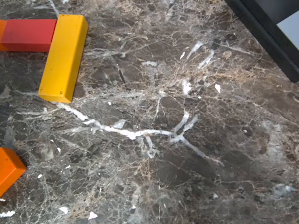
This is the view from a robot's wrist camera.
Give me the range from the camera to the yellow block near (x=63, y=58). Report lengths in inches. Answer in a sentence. Looking through the camera, the yellow block near (x=63, y=58) is about 8.0 inches away.
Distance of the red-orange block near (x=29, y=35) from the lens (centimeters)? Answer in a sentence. The range from the camera to the red-orange block near (x=29, y=35) is 21.6 centimeters.
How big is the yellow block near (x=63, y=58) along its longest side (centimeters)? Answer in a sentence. The physical length of the yellow block near (x=63, y=58) comes to roughly 9.3 centimeters.
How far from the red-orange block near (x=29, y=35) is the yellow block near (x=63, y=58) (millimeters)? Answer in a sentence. The distance separating the yellow block near (x=63, y=58) and the red-orange block near (x=29, y=35) is roughly 54 millimeters.
